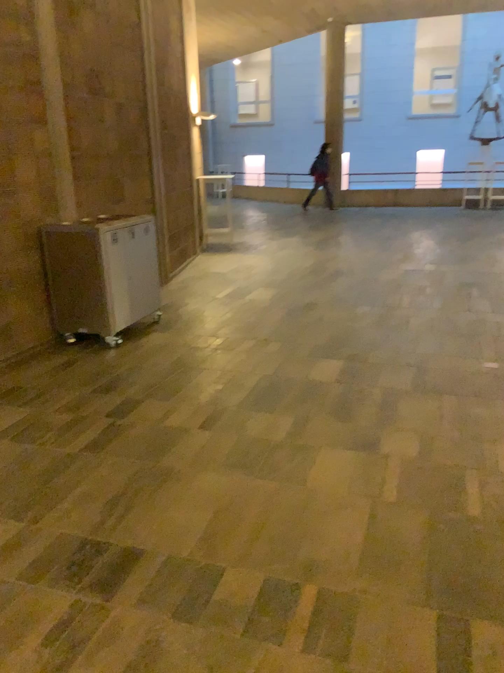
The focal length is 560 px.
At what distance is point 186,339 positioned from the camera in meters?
4.91

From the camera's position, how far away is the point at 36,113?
14.9 ft

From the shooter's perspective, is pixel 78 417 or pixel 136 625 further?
pixel 78 417

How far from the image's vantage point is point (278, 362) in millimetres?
4277

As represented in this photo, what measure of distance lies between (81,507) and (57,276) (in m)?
2.52

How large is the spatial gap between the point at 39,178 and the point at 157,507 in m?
3.25

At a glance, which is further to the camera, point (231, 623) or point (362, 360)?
point (362, 360)

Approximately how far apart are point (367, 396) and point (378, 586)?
1.71 metres

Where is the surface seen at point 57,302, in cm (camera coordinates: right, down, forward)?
(-161, -22, 467)

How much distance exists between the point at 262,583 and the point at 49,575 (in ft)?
2.68

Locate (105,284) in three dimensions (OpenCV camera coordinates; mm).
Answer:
(-1190, -368, 4555)

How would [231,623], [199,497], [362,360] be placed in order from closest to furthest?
[231,623] → [199,497] → [362,360]

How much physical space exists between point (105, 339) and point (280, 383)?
1.73 meters

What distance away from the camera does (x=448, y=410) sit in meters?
3.44

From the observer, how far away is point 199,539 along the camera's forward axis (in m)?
2.33

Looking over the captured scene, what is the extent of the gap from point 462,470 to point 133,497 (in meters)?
1.61

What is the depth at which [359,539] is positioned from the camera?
2.31 m

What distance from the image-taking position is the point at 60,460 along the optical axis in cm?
298

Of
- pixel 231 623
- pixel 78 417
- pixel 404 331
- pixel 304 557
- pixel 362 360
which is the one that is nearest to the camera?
pixel 231 623

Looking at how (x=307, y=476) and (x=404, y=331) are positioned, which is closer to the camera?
(x=307, y=476)

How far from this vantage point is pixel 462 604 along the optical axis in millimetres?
1957

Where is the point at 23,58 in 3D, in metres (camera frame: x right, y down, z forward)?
(-1.77, -2.11, 4.36)

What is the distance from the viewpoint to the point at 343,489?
8.73 ft
